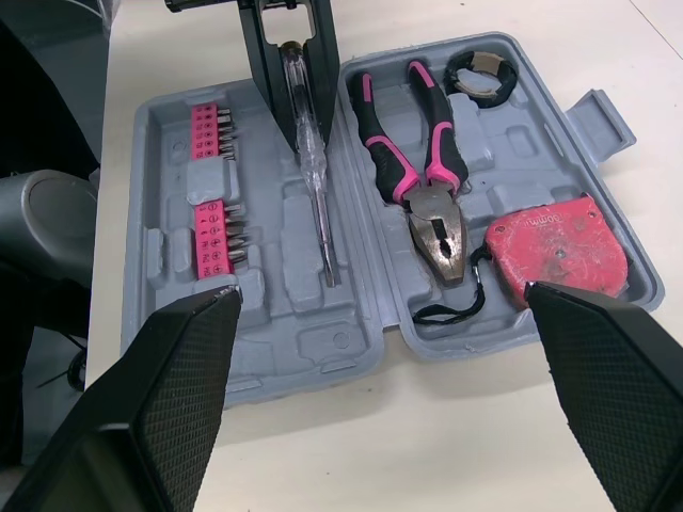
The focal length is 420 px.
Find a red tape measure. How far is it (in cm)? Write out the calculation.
Location: (554, 241)
Opposite edges: (498, 269), (617, 241)
Apparent span = √((617 − 498)² + (269 − 241)²) = 122 px
True span ≈ 6.0 cm
Depth = focal length × true span ÷ apparent span = 420 × 6.0 ÷ 122 = 20.7 cm
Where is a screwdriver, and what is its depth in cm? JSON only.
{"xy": [310, 159], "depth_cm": 22.5}
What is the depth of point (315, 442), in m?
0.195
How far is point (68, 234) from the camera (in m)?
0.334
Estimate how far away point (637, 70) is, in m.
0.290
